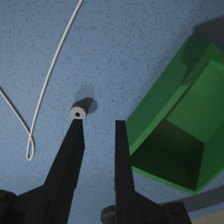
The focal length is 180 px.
additional distance the bin at (195, 118) beyond the point at (196, 3) = 6.8 centimeters
closest between the point at (18, 105) and the point at (104, 0) = the point at (104, 0)
camera depth of the point at (96, 81) = 22.5 centimeters
closer: the gear at (79, 108) or the point at (169, 8) = the point at (169, 8)
